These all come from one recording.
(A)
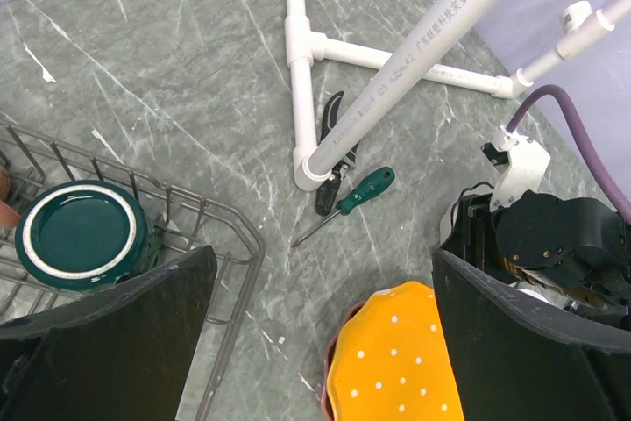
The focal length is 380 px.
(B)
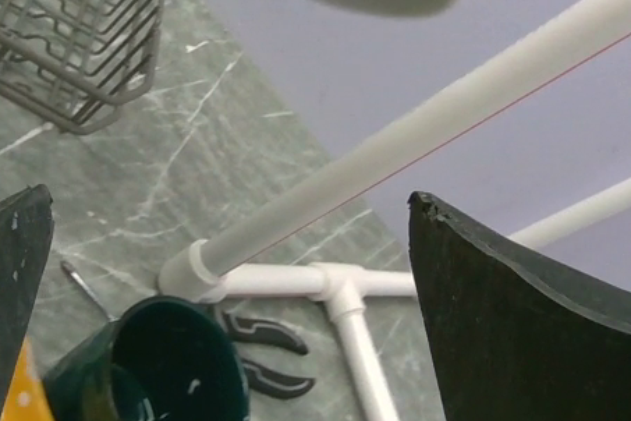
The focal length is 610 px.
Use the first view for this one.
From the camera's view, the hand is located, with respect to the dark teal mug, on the right.
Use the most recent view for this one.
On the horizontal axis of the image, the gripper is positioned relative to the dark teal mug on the right.
